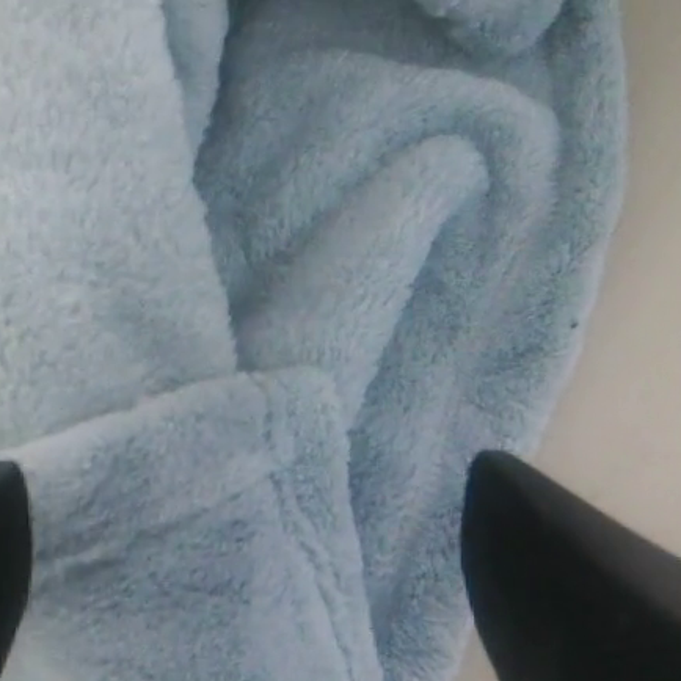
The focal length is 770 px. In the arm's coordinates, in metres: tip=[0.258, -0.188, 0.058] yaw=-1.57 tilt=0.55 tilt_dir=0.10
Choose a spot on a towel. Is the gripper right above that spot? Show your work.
Towel: pixel (275, 262)
Going straight down, the gripper lands at: (264, 534)
Offset right in the picture ≈ 0.002 m
Offset up in the picture ≈ 0.066 m
Picture right, in the arm's axes = (cos(yaw), sin(yaw)) = (cos(-1.57), sin(-1.57)) = (0.001, -1.000)
Picture up, in the arm's axes = (-sin(yaw), cos(yaw)) = (1.000, 0.001)
Move = offset right * picture right + offset up * picture up = 0.002 * (0.001, -1.000) + 0.066 * (1.000, 0.001) = (0.066, -0.002) m
New position = tip + move = (0.258, -0.188) + (0.066, -0.002) = (0.324, -0.190) m
Length of the move = sqrt(0.066^2 + (-0.002)^2) = 0.066 m
Lined up (within 0.02 m)? 0.066 >= 0.02, so no
